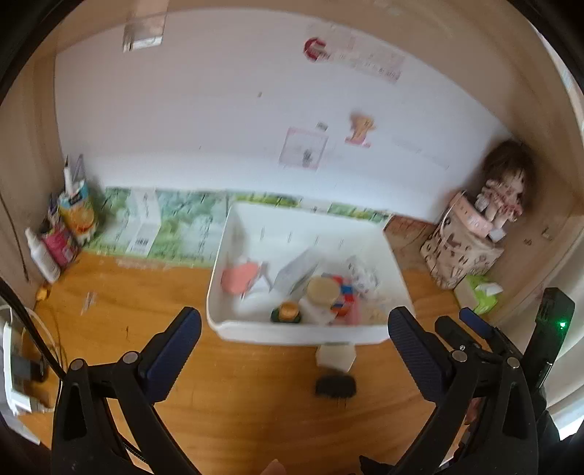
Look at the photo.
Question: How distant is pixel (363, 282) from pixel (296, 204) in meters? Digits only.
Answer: 0.203

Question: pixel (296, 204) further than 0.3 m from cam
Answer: yep

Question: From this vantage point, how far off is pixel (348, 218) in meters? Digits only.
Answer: 0.454

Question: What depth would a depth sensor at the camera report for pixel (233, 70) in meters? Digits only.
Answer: 0.260

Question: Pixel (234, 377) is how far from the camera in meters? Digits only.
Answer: 0.277

